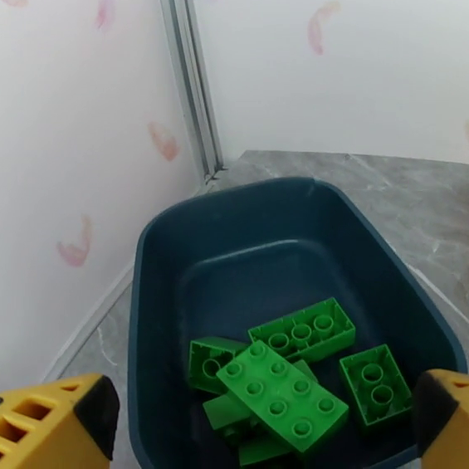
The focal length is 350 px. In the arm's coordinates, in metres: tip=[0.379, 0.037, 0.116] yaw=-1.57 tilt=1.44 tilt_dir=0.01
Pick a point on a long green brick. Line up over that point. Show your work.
Long green brick: at (293, 407)
Going straight down, the gripper lands at: (290, 455)
Gap right in the image ≈ 0.002 m
Gap up in the image ≈ 0.024 m
Image right, in the arm's axes = (cos(yaw), sin(yaw)) = (cos(-1.57), sin(-1.57)) = (0.001, -1.000)
Image up, in the arm's axes = (-sin(yaw), cos(yaw)) = (1.000, 0.001)
Move = gap right × image right + gap up × image up = 0.002 × (0.001, -1.000) + 0.024 × (1.000, 0.001) = (0.024, -0.002) m
Goal = tip + move = (0.379, 0.037) + (0.024, -0.002) = (0.403, 0.035) m
Length of the move = √(0.024² + (-0.002)²) = 0.024 m
Lined up already (within 0.02 m)? 0.024 ≥ 0.02, so no
